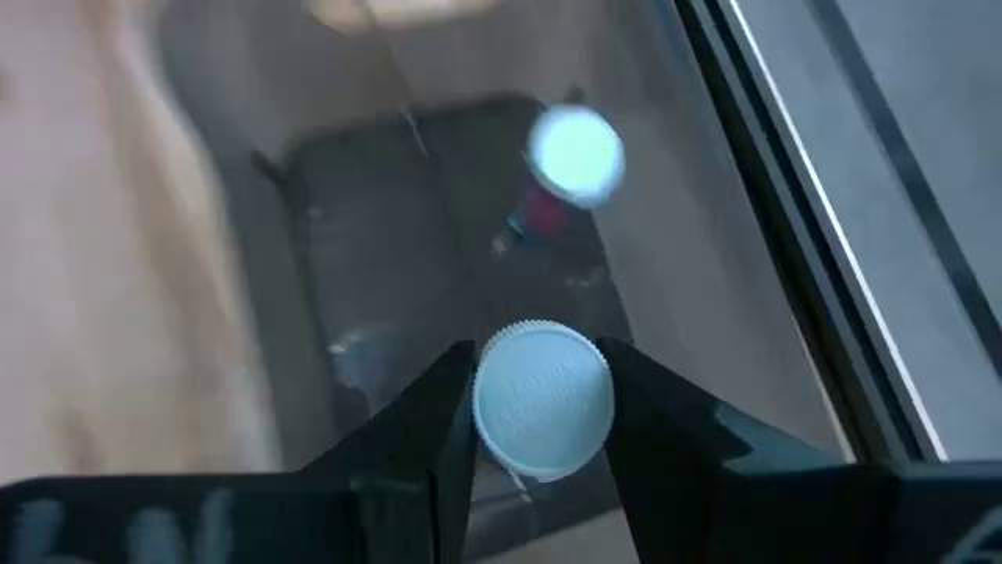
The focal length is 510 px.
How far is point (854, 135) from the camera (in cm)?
130.7
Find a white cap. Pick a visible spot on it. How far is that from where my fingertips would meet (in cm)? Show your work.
Where the fingertips would meet: pixel (547, 366), depth: about 10.9 cm
White cap: pixel (544, 408), depth: about 8.6 cm
Forward = object depth - fingertip depth = 8.6 - 10.9 = -2.3 cm
Right of the fingertips: about -0.3 cm
Down from the fingertips: about 0.3 cm
Distance = sqrt(forward^2 + right^2 + down^2) = sqrt((-2.3)^2 + (-0.3)^2 + 0.3^2) = 2.3 cm
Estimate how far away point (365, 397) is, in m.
0.191
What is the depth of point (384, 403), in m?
0.192
